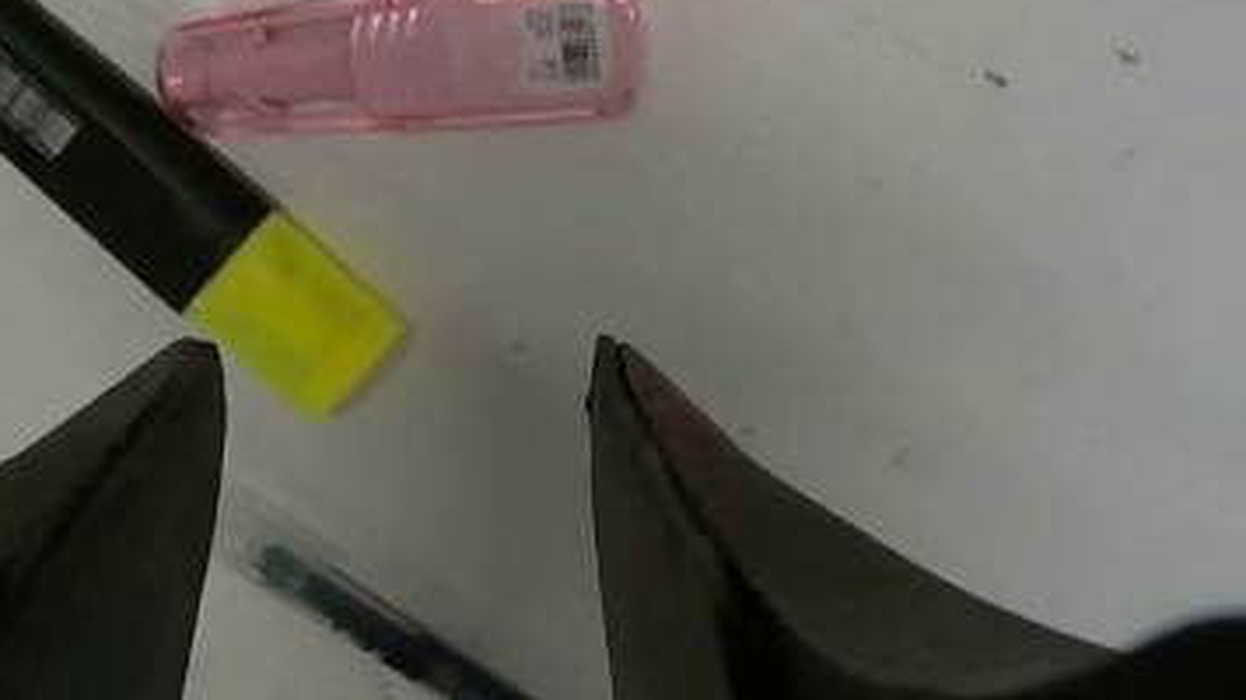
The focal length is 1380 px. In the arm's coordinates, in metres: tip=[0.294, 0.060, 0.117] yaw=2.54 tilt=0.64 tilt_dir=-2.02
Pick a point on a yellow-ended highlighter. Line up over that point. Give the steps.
Yellow-ended highlighter: pixel (85, 131)
Spot straight below the gripper: (495, 162)
Gap right in the picture ~ -0.073 m
Gap up in the picture ~ 0.007 m
Picture right, in the arm's axes = (cos(yaw), sin(yaw)) = (cos(2.54), sin(2.54)) = (-0.824, 0.566)
Picture up, in the arm's axes = (-sin(yaw), cos(yaw)) = (-0.566, -0.824)
Move = gap right * picture right + gap up * picture up = -0.073 * (-0.824, 0.566) + 0.007 * (-0.566, -0.824) = (0.056, -0.047) m
Goal = tip + move = (0.294, 0.060) + (0.056, -0.047) = (0.350, 0.013) m
Distance to move = sqrt(0.056**2 + (-0.047)**2) = 0.073 m
Lined up to begin with (within 0.02 m)? 0.073 >= 0.02, so no
